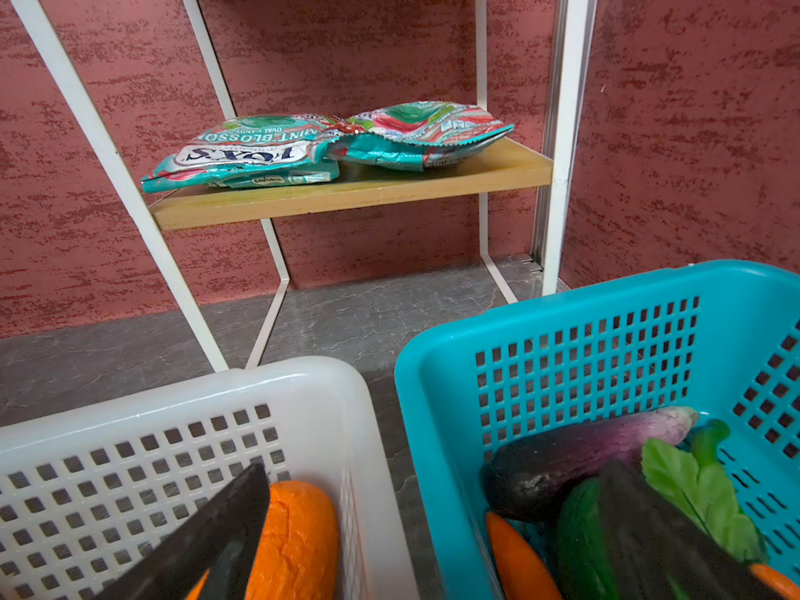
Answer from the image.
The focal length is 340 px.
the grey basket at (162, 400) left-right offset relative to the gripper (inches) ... 5.1 left
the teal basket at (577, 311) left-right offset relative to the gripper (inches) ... 3.7 right
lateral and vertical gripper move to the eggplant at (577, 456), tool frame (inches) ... 3.5 right, 3.2 down
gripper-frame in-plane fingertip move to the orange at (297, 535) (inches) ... 2.2 left, 2.8 down
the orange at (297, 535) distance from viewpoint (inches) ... 5.9
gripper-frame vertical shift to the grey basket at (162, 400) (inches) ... 1.3 down
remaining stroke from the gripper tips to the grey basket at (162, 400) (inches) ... 2.6
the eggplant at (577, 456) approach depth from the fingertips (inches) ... 2.8
